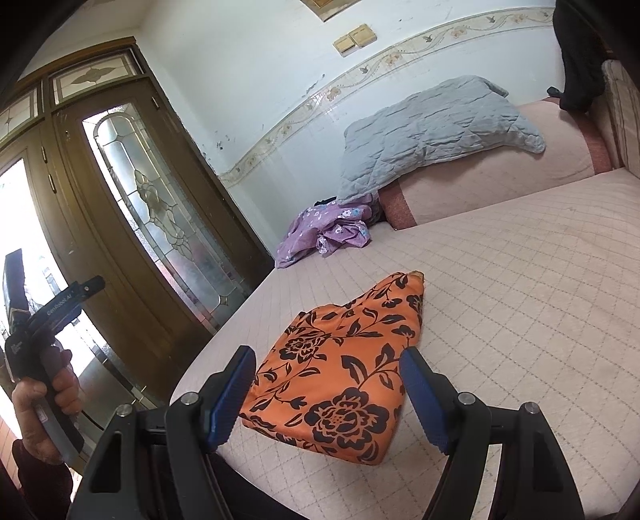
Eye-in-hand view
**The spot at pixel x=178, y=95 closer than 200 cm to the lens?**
yes

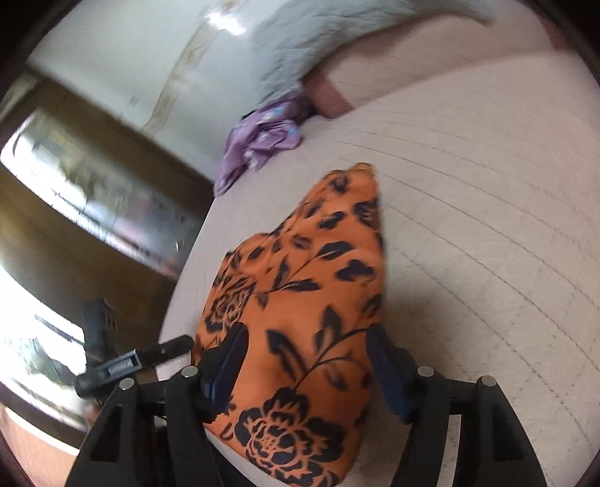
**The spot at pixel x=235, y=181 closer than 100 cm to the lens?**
yes

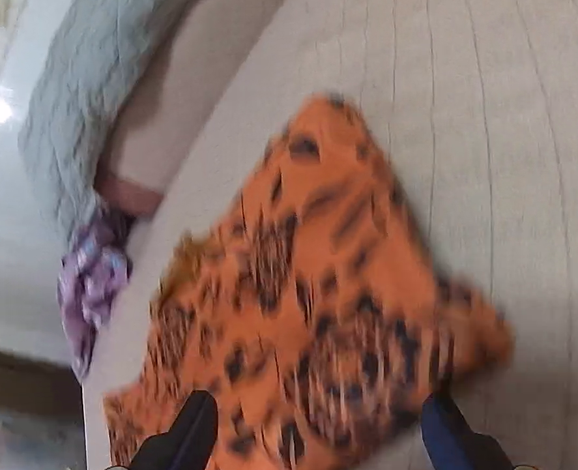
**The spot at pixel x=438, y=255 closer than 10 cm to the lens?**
no

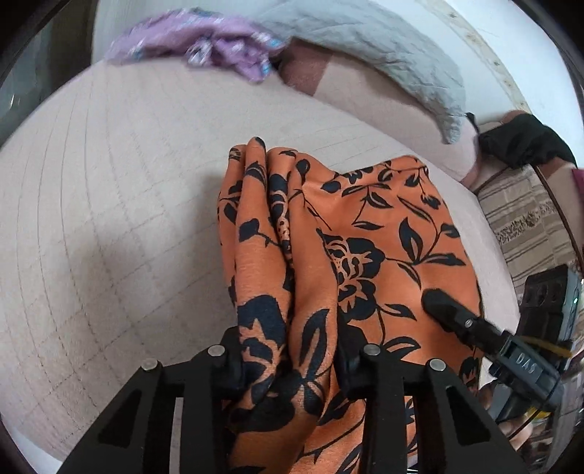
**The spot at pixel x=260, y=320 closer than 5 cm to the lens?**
no

